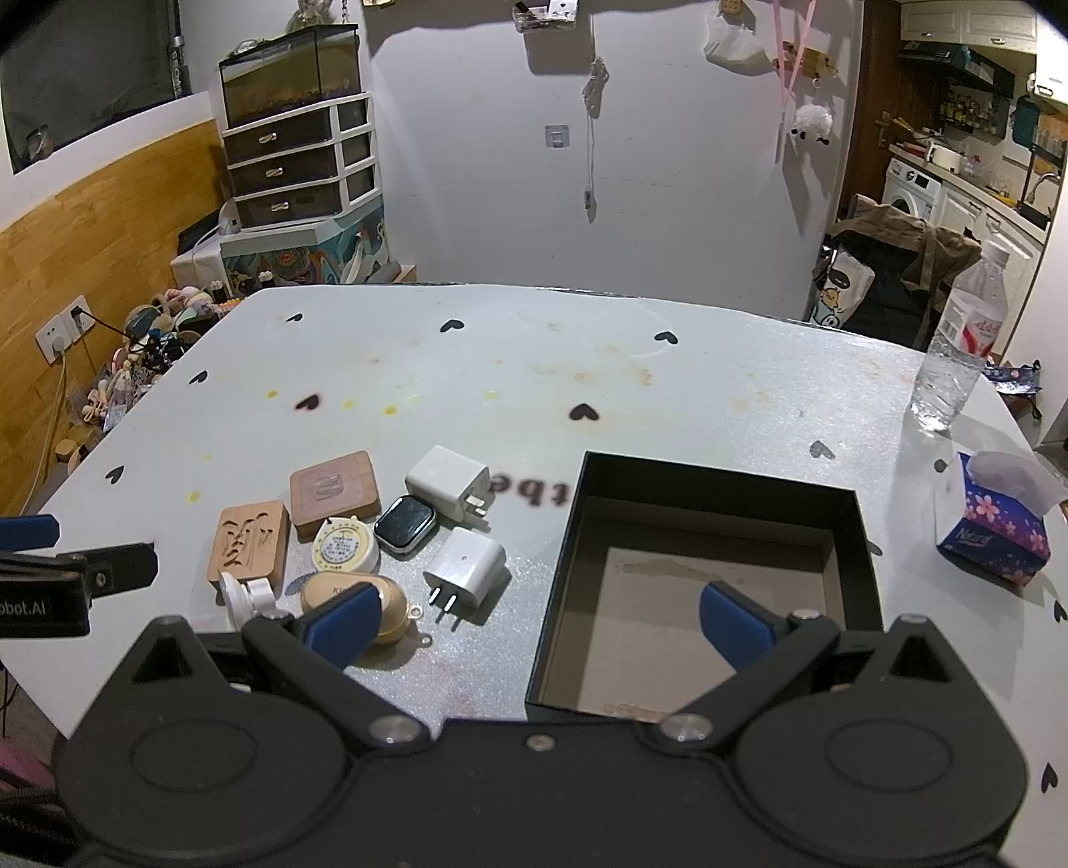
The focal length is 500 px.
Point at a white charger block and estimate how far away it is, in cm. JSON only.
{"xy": [465, 567], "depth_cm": 31.2}
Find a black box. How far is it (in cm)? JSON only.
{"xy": [651, 531], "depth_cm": 35.4}
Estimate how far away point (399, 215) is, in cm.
115.4
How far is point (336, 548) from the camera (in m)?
0.33
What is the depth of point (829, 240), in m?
0.96
